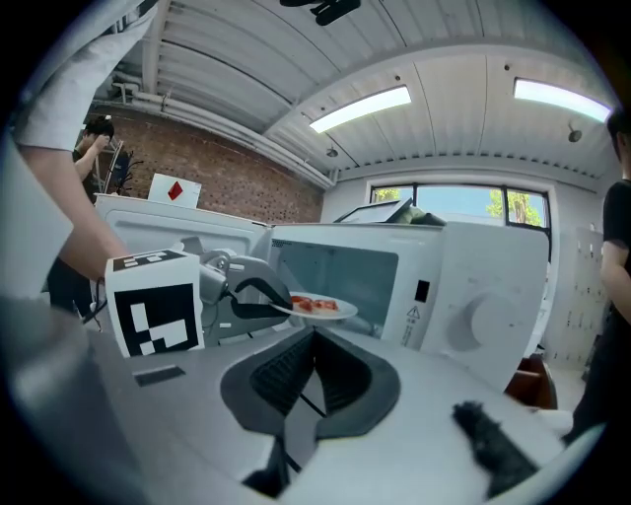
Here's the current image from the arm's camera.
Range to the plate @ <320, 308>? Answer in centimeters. It's about 20.3 centimeters away.
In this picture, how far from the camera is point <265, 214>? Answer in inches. That's 97.8 inches.
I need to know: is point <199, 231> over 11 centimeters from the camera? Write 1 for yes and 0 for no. 1
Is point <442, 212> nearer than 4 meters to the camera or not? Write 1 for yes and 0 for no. 1
